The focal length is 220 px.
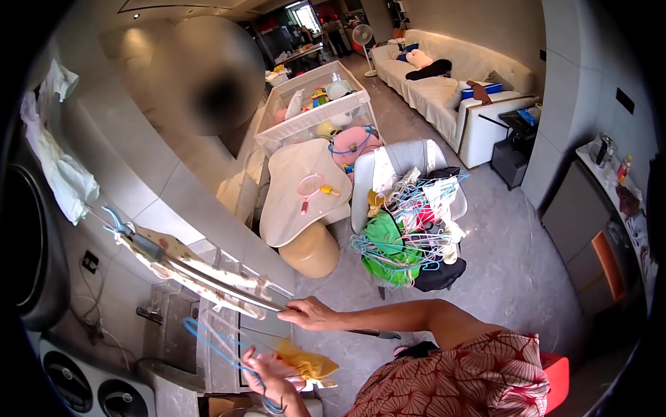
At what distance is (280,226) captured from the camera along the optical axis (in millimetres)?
1459

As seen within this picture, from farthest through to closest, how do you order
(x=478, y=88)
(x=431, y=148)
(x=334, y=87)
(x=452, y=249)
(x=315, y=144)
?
(x=334, y=87), (x=315, y=144), (x=478, y=88), (x=431, y=148), (x=452, y=249)

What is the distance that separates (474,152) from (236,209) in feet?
6.222

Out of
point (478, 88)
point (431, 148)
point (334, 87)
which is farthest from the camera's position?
point (334, 87)

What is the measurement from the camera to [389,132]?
7.315 ft

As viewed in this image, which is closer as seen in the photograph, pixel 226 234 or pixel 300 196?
pixel 226 234

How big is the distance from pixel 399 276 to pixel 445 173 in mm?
497

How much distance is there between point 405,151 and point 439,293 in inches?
35.33

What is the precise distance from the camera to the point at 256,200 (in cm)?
178.3

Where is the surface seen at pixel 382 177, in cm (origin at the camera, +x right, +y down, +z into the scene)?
(24.7, -15.6, 104.9)

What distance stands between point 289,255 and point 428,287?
890 millimetres

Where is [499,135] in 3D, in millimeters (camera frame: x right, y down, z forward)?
(1363, -594, 1304)

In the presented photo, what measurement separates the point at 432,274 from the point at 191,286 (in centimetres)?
90.5

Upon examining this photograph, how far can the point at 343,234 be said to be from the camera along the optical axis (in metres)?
1.704

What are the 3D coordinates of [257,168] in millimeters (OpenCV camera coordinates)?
(-783, -420, 2130)

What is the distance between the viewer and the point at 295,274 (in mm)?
1623

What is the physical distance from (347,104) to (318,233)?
1260 millimetres

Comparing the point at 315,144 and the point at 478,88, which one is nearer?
the point at 478,88

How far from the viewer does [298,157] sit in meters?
1.912

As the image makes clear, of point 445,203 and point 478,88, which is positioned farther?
point 478,88

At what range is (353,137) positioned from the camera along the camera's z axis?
1.566 metres

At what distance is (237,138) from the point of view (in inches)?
77.30

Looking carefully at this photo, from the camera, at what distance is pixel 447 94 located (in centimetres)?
162.7
